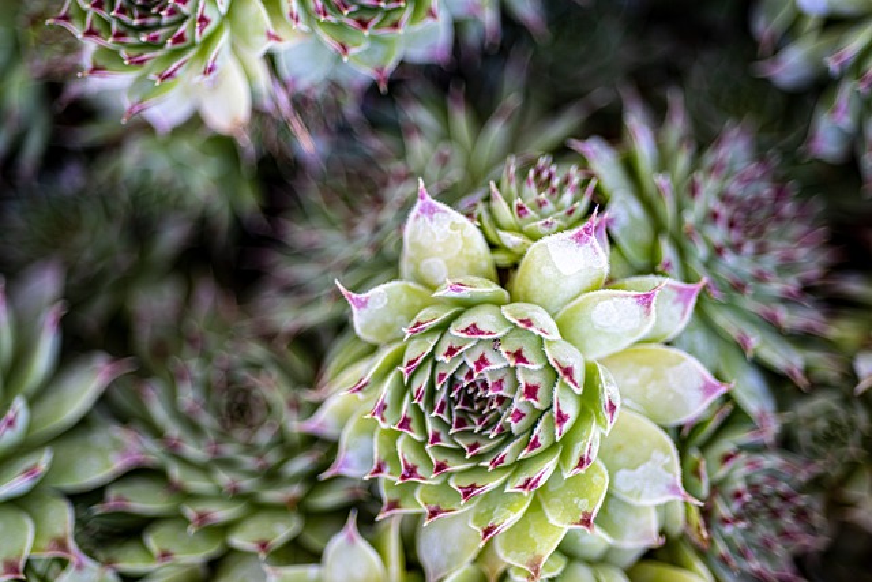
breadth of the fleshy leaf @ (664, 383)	1.3 cm
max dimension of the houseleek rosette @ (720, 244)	6.4 cm
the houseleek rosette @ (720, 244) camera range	28.2 cm
